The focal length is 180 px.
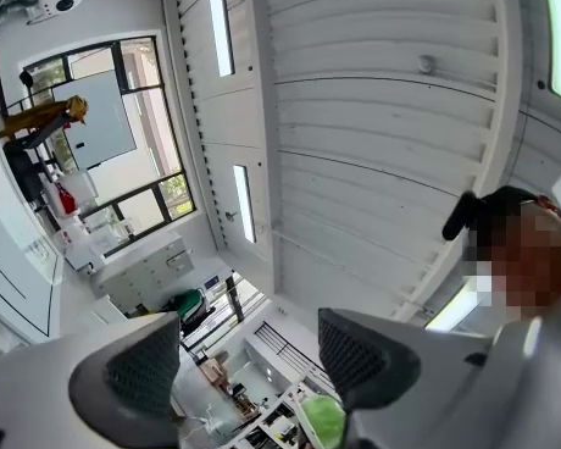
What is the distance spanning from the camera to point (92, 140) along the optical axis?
139.6cm

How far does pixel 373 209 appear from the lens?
1.565 m

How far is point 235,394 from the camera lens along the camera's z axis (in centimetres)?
528.3

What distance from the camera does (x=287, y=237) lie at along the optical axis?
2.348 metres

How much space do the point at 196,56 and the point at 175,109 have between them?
889 millimetres

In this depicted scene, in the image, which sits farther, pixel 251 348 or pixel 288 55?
pixel 251 348

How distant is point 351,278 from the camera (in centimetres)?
210.8

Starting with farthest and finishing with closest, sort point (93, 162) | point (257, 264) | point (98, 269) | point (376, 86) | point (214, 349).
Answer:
point (214, 349) > point (257, 264) > point (98, 269) > point (93, 162) > point (376, 86)

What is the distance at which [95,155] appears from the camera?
1.492m

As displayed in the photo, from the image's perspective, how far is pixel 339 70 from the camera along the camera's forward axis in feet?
3.769

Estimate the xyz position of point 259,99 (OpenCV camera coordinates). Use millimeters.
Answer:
(-161, -1159, 1512)

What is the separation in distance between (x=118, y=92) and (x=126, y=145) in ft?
2.316

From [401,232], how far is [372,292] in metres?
0.854

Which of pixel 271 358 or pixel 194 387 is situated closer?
pixel 194 387

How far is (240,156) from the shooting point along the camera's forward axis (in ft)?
7.715

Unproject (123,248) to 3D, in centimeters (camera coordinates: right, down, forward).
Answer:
(-276.8, 44.1, 256.4)

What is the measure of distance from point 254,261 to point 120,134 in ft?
10.259

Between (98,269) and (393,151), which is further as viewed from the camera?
(98,269)

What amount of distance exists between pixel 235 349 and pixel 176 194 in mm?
6886

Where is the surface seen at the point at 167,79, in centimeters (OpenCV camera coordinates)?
(-164.6, -227.8, 207.2)

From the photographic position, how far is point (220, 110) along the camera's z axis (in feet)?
7.016

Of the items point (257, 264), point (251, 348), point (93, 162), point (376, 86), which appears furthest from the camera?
point (251, 348)

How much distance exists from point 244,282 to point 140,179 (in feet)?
14.811
